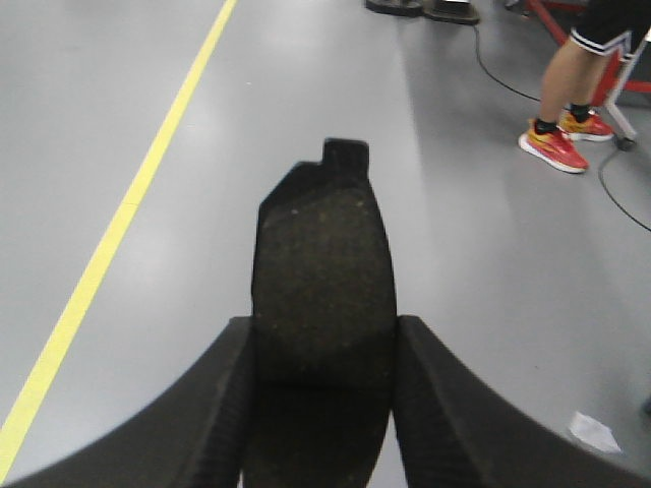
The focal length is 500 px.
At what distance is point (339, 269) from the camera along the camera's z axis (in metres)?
0.12

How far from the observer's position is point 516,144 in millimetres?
2179

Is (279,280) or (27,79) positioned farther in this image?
(27,79)

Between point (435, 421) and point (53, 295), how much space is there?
57.27 inches

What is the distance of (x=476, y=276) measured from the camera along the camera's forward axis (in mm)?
1576

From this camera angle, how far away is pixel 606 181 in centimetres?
205.0

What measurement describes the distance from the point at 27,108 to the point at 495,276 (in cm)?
183.0

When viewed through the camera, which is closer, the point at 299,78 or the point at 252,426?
the point at 252,426

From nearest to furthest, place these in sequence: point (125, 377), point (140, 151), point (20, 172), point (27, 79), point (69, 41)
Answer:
point (125, 377)
point (20, 172)
point (140, 151)
point (27, 79)
point (69, 41)

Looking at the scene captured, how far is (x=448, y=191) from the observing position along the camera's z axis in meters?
1.88

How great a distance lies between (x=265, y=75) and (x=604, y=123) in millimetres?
1581

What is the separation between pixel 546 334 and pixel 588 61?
1.06m

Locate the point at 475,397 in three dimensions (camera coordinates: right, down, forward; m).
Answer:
(0.026, 0.029, 0.088)

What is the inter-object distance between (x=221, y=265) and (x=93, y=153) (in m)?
0.72

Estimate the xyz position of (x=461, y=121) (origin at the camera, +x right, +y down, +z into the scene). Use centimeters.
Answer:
(61.5, -49.2, 228.1)

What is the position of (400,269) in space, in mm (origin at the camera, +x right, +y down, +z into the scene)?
(233, 121, 1553)

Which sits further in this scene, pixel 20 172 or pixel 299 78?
pixel 299 78

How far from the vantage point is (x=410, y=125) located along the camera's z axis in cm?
220.1

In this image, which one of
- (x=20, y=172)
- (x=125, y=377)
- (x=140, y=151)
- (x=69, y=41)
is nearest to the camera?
(x=125, y=377)

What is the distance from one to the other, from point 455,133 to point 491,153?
0.18 metres

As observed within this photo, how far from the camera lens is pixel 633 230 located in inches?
72.05

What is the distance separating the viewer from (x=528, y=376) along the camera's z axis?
1328mm

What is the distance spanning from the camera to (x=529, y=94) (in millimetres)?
2556
